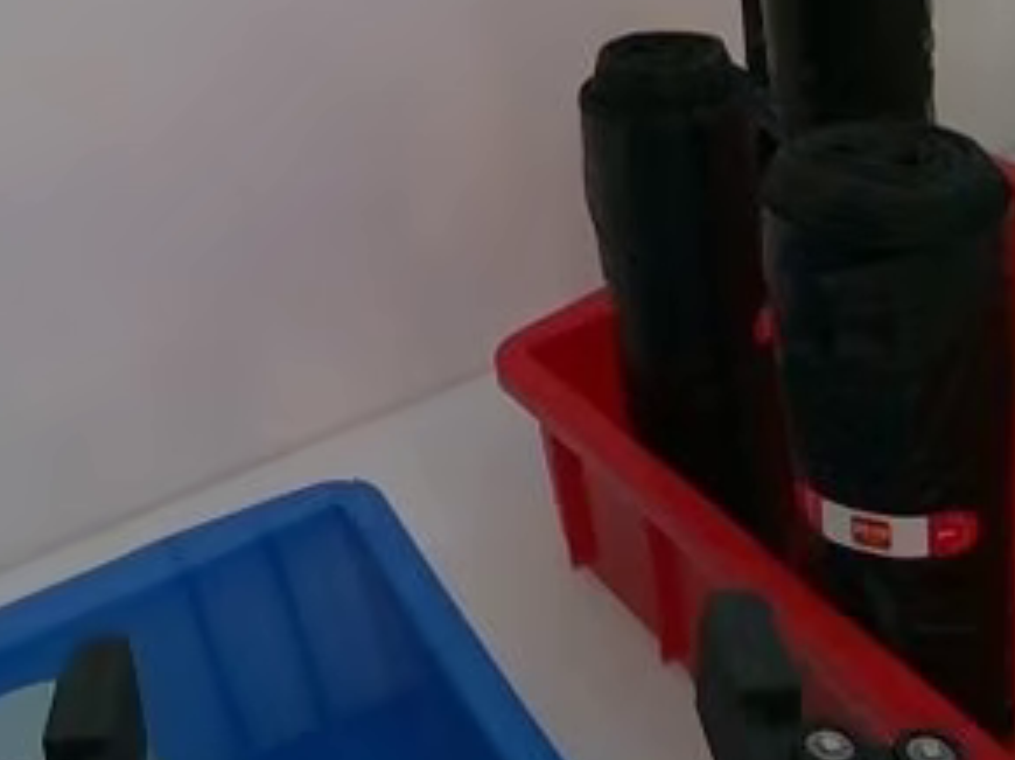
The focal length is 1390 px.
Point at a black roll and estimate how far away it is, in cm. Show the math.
Pixel: (887, 215)
Edge pixels: (793, 434), (1014, 428)
Span in pixels = √((1014 - 793)² + (434 - 428)²) = 221 px
Actual span ≈ 4.0 cm
Distance = focal length × actual span / span in pixels = 1390 × 4.0 / 221 = 25.2 cm
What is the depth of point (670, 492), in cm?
32.8
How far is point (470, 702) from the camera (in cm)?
27.9
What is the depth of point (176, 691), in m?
0.347
